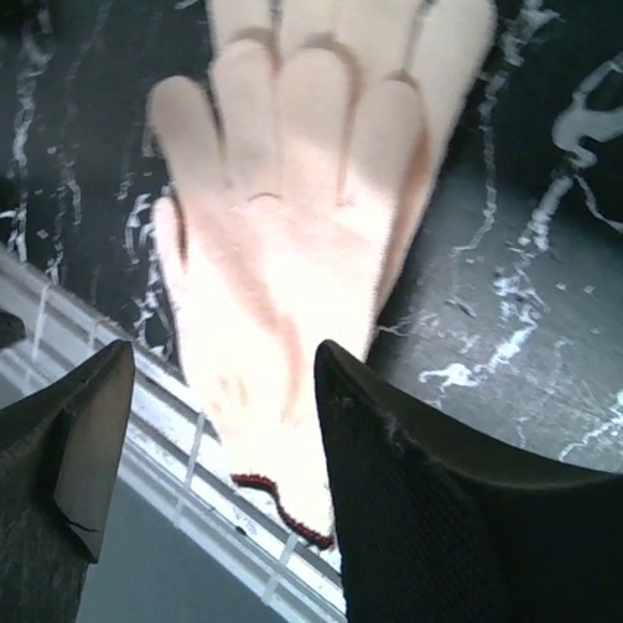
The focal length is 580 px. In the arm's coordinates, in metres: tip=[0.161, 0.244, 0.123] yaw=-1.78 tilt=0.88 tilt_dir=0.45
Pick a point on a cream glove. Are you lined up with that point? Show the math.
Cream glove: at (342, 101)
Spot straight below the gripper: (363, 291)
Error right in the image: about -0.016 m
Error up in the image: about 0.070 m
Image right, in the arm's axes = (cos(yaw), sin(yaw)) = (cos(-1.78), sin(-1.78)) = (-0.208, -0.978)
Image up, in the arm's axes = (-sin(yaw), cos(yaw)) = (0.978, -0.208)
Move = error right * image right + error up * image up = -0.016 * (-0.208, -0.978) + 0.070 * (0.978, -0.208) = (0.072, 0.001) m
Goal = tip + move = (0.161, 0.244) + (0.072, 0.001) = (0.233, 0.245) m
Distance to move = sqrt(0.072^2 + 0.001^2) = 0.072 m
Lined up (within 0.02 m)? 0.072 >= 0.02, so no
